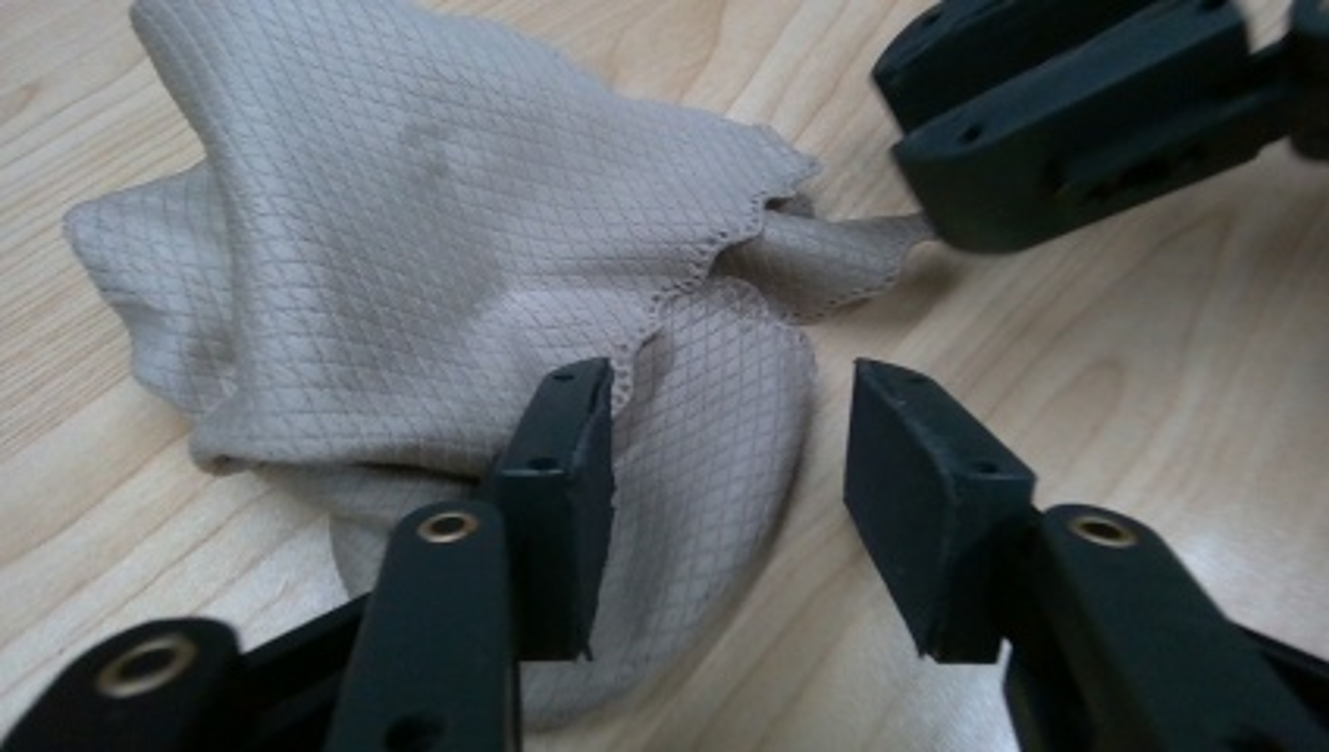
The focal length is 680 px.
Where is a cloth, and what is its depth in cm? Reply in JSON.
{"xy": [449, 224], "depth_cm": 9.7}
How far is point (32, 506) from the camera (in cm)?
11.3
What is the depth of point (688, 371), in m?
0.103
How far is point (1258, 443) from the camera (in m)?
0.115
